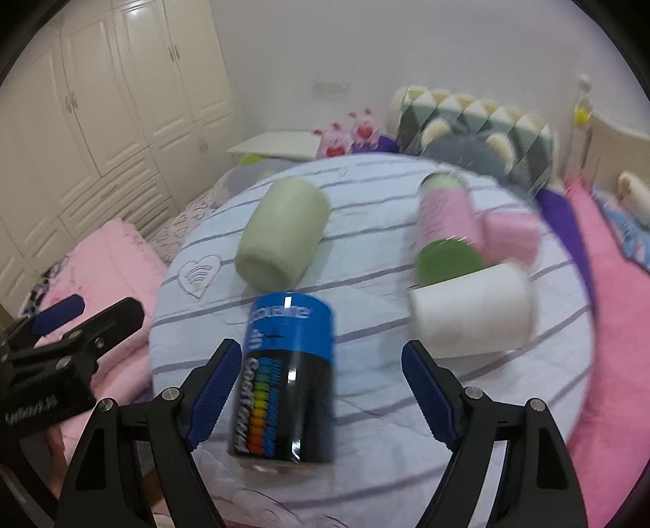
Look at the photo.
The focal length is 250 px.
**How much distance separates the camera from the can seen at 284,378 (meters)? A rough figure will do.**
about 0.13m

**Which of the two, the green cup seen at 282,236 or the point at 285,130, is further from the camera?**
the point at 285,130

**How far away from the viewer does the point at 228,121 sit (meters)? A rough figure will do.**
about 1.64m

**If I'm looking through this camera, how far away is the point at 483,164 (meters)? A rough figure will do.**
about 0.65m

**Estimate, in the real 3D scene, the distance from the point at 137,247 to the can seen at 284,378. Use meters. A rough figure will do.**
about 0.96m

